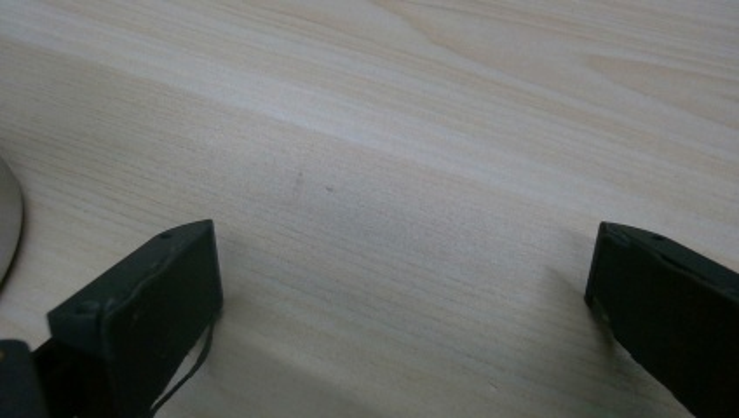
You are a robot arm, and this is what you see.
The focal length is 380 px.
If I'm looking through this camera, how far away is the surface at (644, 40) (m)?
0.142 m.
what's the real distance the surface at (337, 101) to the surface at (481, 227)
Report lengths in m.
0.063 m.
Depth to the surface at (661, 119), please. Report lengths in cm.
12.5 cm.
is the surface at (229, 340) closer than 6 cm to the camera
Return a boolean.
False
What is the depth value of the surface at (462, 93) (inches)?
5.1 in.
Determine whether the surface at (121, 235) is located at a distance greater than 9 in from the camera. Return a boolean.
False
